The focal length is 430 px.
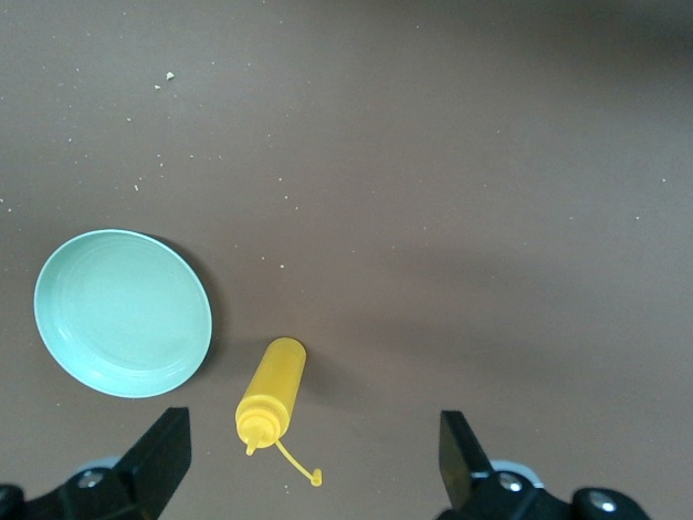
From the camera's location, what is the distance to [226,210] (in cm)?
46.4

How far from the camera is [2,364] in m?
0.519

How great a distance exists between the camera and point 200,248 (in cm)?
47.5

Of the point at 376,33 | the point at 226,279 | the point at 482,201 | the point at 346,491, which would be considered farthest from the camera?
the point at 346,491

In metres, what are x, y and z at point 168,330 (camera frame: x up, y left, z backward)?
(-0.082, 0.207, -0.495)

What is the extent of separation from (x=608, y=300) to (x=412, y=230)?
9.21 inches

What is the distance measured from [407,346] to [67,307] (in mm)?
393

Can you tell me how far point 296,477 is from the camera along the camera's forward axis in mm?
545

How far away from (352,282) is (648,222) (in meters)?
0.322

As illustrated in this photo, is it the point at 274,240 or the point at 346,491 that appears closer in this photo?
the point at 274,240

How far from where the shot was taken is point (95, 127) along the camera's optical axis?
44.7 cm

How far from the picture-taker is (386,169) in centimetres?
44.7

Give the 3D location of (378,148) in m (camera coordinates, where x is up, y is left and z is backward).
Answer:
(0.115, -0.033, -0.442)

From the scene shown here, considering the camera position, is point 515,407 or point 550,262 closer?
point 550,262

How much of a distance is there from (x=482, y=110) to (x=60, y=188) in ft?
1.497

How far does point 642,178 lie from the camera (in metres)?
0.439

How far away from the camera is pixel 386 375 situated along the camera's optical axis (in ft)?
1.651

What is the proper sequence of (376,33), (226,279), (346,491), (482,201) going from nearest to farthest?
(376,33)
(482,201)
(226,279)
(346,491)

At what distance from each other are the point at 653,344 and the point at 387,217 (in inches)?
13.38

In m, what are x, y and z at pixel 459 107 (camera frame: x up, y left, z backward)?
(0.153, -0.113, -0.430)

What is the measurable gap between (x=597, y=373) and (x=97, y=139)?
615 mm

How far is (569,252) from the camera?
0.461 metres

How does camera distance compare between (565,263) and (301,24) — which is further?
(565,263)
